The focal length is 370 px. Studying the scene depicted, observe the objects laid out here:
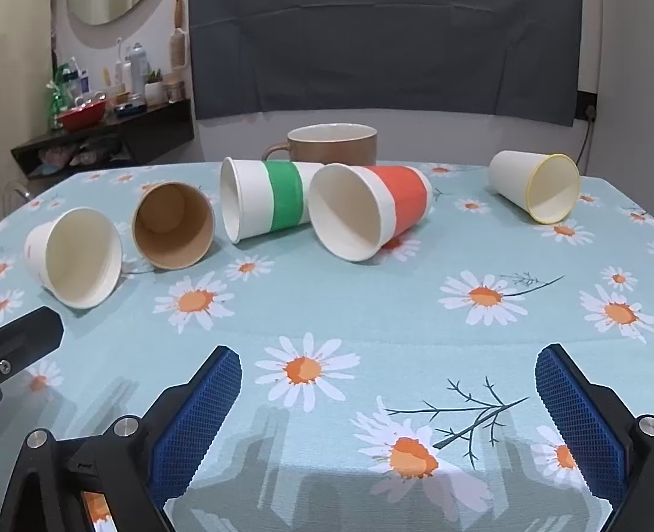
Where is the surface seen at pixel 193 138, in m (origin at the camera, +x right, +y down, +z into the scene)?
(-0.452, -0.407, 1.111)

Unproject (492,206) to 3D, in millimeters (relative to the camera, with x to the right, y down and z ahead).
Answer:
(179, -64, 368)

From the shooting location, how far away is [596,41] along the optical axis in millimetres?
689

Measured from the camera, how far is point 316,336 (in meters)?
0.215

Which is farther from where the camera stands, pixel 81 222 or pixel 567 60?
pixel 567 60

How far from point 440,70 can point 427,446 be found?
3.155ft

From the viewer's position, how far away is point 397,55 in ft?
2.800

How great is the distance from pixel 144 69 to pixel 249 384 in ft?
3.978

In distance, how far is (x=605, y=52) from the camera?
675 mm

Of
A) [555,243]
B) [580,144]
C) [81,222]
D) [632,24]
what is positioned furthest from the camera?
[580,144]

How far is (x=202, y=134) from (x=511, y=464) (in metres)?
1.202

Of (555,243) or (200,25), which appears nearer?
(555,243)

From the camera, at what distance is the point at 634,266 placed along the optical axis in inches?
9.69

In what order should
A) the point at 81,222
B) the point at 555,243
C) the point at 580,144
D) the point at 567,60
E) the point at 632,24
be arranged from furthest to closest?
1. the point at 580,144
2. the point at 567,60
3. the point at 632,24
4. the point at 555,243
5. the point at 81,222

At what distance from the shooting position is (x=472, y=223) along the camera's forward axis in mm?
332

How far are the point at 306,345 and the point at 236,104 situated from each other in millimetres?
1007

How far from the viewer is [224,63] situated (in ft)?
3.154

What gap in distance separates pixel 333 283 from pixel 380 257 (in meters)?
0.050

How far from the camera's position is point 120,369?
19.4cm

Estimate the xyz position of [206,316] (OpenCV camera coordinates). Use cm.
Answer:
(-8.1, 3.4, 23.6)

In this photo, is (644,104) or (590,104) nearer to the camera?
(644,104)

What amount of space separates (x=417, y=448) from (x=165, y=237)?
288 millimetres

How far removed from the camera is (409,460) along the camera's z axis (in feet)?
0.464
